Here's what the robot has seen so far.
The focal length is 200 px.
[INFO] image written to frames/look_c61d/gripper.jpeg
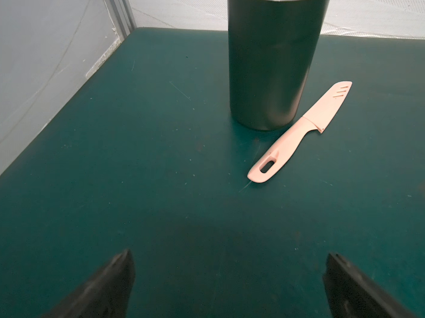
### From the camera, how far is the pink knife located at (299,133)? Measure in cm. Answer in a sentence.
Looking through the camera, the pink knife located at (299,133) is about 20.6 centimetres away.

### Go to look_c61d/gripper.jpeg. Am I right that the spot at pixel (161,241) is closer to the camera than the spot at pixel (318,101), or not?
yes

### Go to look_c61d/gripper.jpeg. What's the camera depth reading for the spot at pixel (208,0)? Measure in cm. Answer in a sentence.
From the look of it, the spot at pixel (208,0) is 35.5 centimetres from the camera.

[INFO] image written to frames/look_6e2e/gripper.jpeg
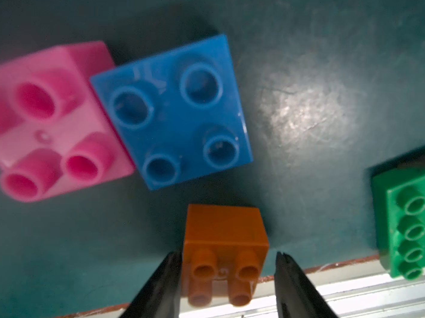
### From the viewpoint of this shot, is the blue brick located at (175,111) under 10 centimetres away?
yes

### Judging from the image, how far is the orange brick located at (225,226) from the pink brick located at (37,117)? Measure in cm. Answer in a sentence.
The segment joining the orange brick located at (225,226) and the pink brick located at (37,117) has a length of 6.3 centimetres.

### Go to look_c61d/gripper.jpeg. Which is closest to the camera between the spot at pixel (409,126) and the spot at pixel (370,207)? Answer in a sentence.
From the camera's viewpoint, the closer of the spot at pixel (409,126) and the spot at pixel (370,207) is the spot at pixel (370,207).

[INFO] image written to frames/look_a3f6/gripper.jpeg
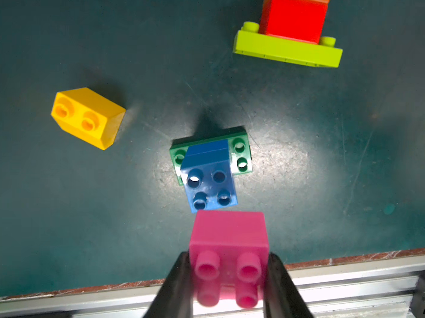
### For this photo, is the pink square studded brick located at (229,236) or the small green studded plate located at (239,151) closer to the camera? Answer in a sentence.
Of the pink square studded brick located at (229,236) and the small green studded plate located at (239,151), the lower depth value goes to the pink square studded brick.

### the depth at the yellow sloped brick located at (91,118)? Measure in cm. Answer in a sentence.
Along the camera's viewing axis, the yellow sloped brick located at (91,118) is 14.0 centimetres out.

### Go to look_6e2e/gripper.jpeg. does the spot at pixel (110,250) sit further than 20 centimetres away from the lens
no

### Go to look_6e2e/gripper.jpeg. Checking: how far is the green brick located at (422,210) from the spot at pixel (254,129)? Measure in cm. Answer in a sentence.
From the green brick located at (422,210) to the spot at pixel (254,129) it is 7.9 centimetres.

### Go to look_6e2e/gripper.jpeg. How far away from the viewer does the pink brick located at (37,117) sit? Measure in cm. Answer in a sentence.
Measured from the camera, the pink brick located at (37,117) is 4.9 centimetres away.

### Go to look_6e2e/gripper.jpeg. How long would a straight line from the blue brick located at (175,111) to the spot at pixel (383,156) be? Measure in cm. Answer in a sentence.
Measured in 3D, the distance from the blue brick located at (175,111) to the spot at pixel (383,156) is 8.3 centimetres.

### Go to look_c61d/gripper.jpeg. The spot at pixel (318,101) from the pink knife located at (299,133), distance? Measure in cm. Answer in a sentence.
The actual distance between the spot at pixel (318,101) and the pink knife located at (299,133) is close to 6.4 centimetres.

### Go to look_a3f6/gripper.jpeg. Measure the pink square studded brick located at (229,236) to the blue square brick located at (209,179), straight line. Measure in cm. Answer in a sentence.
The pink square studded brick located at (229,236) and the blue square brick located at (209,179) sit about 5.6 centimetres from each other.

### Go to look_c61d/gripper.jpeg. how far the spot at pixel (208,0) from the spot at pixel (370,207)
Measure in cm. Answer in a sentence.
A straight line from the spot at pixel (208,0) to the spot at pixel (370,207) would be 38.6 centimetres long.

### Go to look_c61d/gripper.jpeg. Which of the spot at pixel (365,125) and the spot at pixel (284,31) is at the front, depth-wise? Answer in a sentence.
Between the spot at pixel (284,31) and the spot at pixel (365,125), the nearer to the camera turns out to be the spot at pixel (284,31).

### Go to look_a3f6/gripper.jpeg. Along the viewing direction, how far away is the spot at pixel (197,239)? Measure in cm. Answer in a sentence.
Seen from the camera, the spot at pixel (197,239) lies at a depth of 8.1 centimetres.

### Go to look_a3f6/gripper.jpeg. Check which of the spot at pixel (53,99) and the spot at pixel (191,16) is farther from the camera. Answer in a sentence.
Out of the spot at pixel (53,99) and the spot at pixel (191,16), the one further from the camera is the spot at pixel (53,99).

